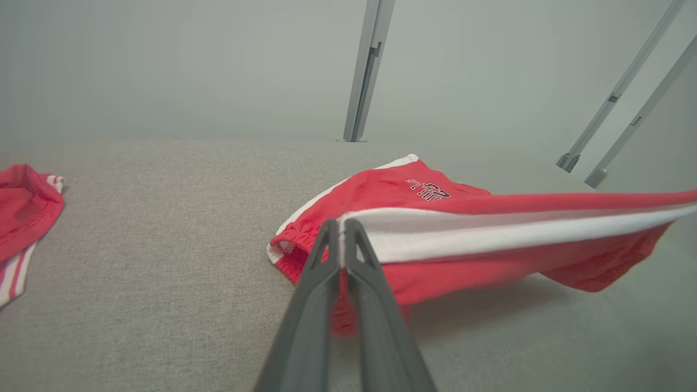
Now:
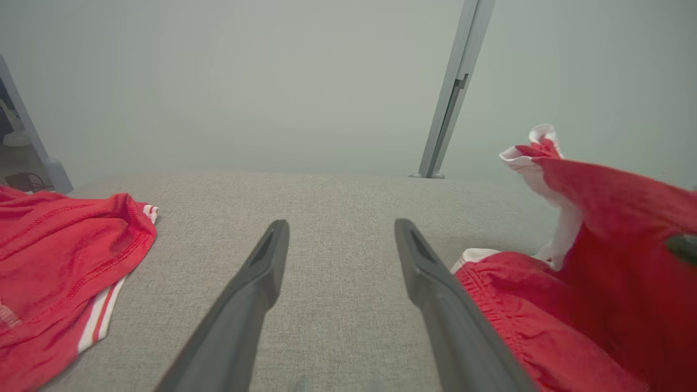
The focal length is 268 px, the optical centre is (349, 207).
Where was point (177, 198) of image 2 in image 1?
[82, 168]
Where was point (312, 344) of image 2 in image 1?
[221, 277]
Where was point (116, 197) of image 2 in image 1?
[15, 168]
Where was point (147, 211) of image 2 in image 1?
[51, 181]
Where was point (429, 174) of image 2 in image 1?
[353, 138]
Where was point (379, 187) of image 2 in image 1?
[294, 150]
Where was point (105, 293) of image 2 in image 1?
[17, 257]
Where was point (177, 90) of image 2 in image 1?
[72, 54]
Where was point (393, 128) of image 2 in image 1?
[315, 94]
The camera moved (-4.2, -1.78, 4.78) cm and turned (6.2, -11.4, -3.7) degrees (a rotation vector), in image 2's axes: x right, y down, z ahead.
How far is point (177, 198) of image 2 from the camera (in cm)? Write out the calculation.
Same point in image 1: (82, 168)
Lens distortion: too large to triangulate
Depth ≈ 33.2 cm
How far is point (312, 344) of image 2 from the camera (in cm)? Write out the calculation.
Same point in image 1: (221, 277)
Lens distortion: small
Without the rotation = (221, 277) rotated by (-6.2, 11.4, 3.7) degrees = (274, 296)
Parallax in y = 296 - 344 = -48 px
Pixels from centre = 296 - 207 = 89 px
Depth = (focal length × move down - pixels from centre × move ahead) / parallax = (268 × (-1.78) - 89 × 4.78) / (-48) = (-477.04 - 425.42) / (-48) = -902.46 / (-48) = 18.8 cm
